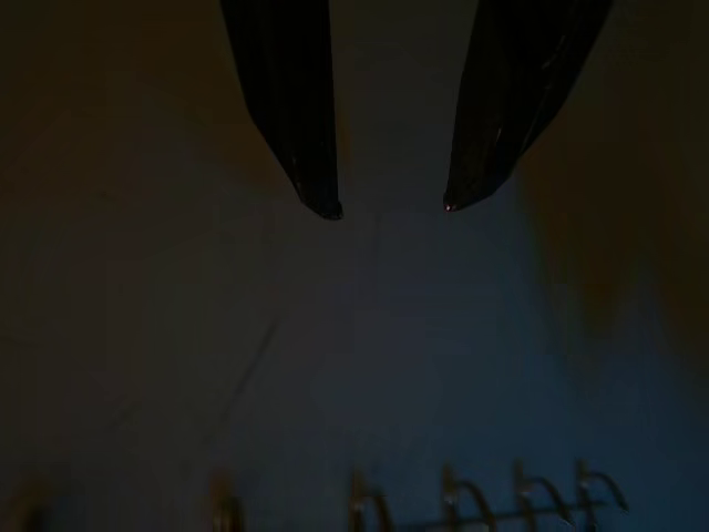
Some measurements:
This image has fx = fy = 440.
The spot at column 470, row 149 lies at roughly 0.090 m from the camera.
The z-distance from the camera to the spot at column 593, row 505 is 0.185 m.
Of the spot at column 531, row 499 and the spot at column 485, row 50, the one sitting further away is the spot at column 531, row 499.
